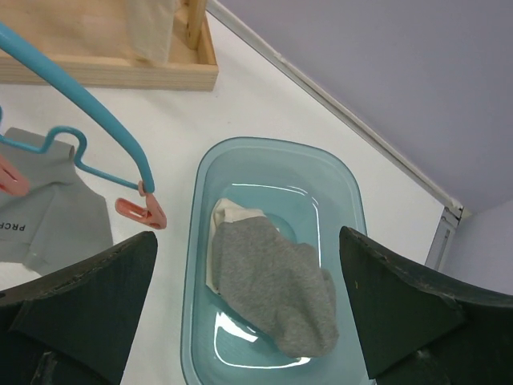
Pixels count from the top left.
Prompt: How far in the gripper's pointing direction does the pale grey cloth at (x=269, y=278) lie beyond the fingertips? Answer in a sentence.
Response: Only counting the approach direction, the pale grey cloth at (x=269, y=278) is forward of the fingertip plane by 10.3 centimetres.

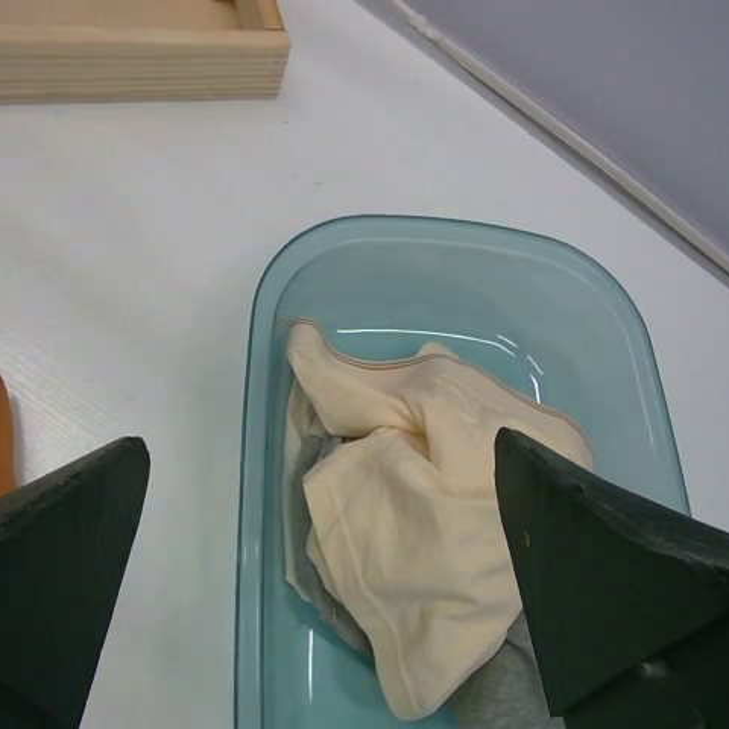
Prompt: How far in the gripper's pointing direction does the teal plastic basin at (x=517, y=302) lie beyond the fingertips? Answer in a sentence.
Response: Only counting the approach direction, the teal plastic basin at (x=517, y=302) is forward of the fingertip plane by 21.3 centimetres.

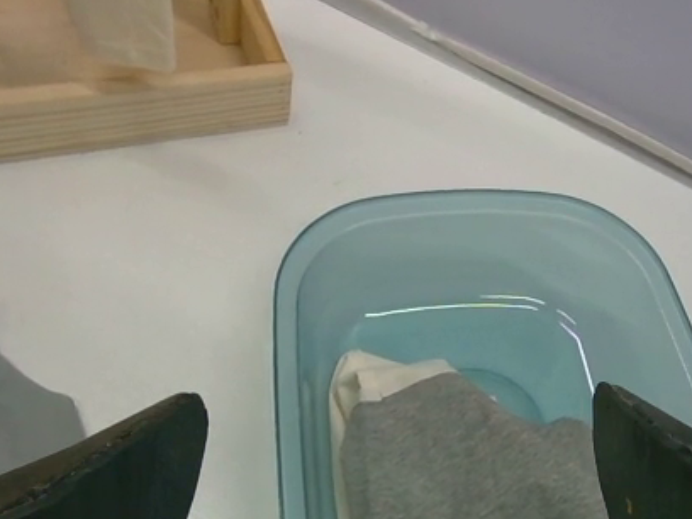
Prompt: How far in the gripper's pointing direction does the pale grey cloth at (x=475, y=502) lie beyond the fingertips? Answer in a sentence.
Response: Only counting the approach direction, the pale grey cloth at (x=475, y=502) is forward of the fingertip plane by 7.5 centimetres.

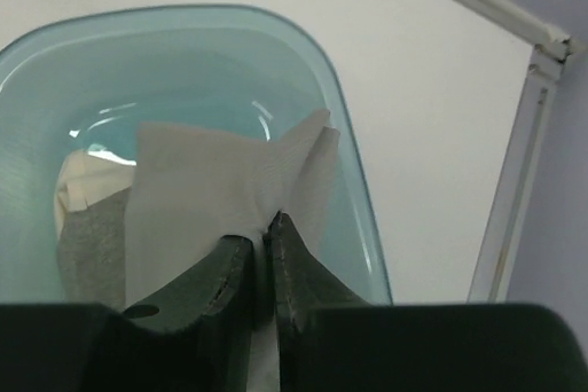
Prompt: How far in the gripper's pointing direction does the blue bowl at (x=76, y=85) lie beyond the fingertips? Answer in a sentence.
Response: Only counting the approach direction, the blue bowl at (x=76, y=85) is forward of the fingertip plane by 17.6 centimetres.

